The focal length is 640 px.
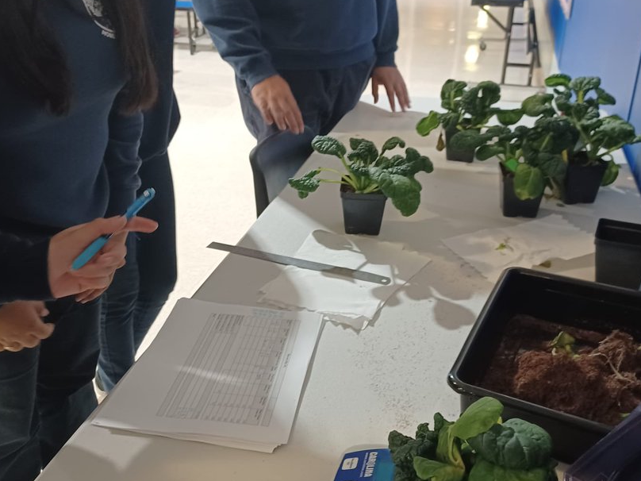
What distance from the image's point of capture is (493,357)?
0.82 metres

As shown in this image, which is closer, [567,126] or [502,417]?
[502,417]

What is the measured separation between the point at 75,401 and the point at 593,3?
231cm

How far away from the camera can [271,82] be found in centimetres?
167

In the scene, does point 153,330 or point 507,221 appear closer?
point 507,221

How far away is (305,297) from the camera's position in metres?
0.99

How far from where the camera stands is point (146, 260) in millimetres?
1572

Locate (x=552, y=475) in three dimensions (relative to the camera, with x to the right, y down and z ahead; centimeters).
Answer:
(21, 21, 57)

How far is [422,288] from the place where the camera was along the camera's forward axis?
102 cm

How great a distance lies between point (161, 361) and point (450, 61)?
15.8 ft

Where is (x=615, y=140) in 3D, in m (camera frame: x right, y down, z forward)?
(0.56, -0.19, 1.21)

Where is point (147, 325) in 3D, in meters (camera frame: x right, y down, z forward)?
(-0.44, 0.22, 1.67)

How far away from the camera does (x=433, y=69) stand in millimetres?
4959

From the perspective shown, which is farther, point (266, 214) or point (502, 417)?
point (266, 214)

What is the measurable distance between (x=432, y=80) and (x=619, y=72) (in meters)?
2.93

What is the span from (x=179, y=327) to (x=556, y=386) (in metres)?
0.50

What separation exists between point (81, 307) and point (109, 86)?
39 centimetres

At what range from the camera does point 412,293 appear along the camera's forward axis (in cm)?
101

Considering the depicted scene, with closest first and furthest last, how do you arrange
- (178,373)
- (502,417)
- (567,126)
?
(502,417) < (178,373) < (567,126)

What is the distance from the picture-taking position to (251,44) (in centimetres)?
169

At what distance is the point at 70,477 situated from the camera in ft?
2.24

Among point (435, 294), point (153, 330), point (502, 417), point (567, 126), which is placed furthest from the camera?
point (153, 330)

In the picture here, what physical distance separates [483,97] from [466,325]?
68 centimetres
